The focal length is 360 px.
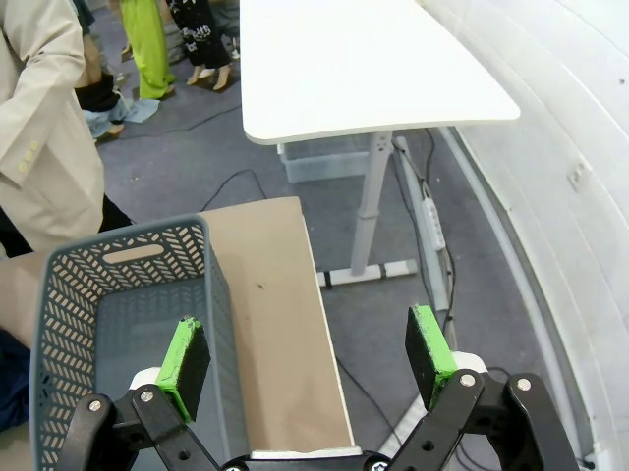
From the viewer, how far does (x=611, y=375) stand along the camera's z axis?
85.5cm

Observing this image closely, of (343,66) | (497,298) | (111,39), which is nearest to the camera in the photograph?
(343,66)

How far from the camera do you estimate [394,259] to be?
147.2cm

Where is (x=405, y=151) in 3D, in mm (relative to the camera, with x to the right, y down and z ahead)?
(469, -474, 1781)

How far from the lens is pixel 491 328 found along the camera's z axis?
4.224 feet

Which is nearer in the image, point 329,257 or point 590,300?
point 590,300

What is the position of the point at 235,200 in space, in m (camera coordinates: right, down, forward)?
(-0.375, -0.199, 1.656)

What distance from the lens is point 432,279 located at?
141.0cm

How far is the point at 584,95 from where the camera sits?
851mm

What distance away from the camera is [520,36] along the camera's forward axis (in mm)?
1066

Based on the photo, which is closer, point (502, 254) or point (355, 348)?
point (355, 348)

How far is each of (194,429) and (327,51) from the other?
0.803m

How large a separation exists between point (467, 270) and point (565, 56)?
95.1 cm

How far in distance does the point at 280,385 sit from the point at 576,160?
1182 mm

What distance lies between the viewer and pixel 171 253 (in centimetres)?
40.7

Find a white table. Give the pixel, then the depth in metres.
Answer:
(364, 70), 0.714 metres

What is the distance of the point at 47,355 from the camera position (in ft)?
1.006

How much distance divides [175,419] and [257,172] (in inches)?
68.04
